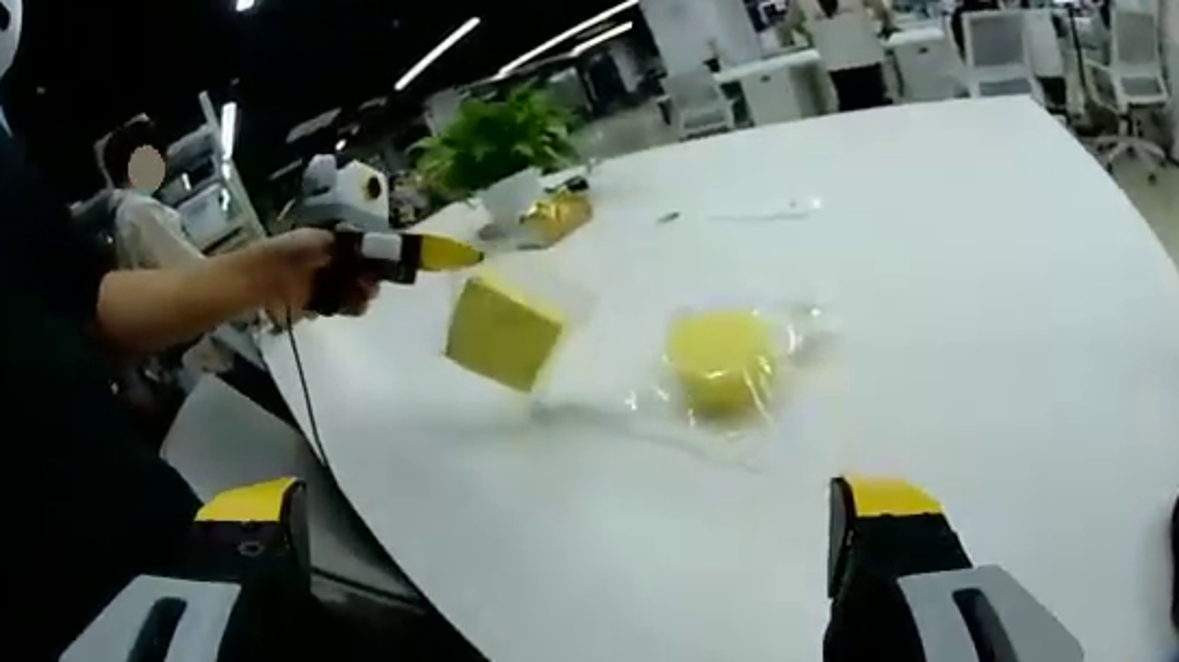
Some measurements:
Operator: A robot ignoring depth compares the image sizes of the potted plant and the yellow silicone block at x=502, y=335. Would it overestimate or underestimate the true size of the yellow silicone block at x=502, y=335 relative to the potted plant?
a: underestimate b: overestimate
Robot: b
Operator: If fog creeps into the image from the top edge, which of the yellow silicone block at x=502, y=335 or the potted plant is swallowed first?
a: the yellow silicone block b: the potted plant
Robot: b
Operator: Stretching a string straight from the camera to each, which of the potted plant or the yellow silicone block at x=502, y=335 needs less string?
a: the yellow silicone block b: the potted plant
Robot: a
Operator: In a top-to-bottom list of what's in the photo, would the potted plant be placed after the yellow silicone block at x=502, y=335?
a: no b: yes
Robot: a
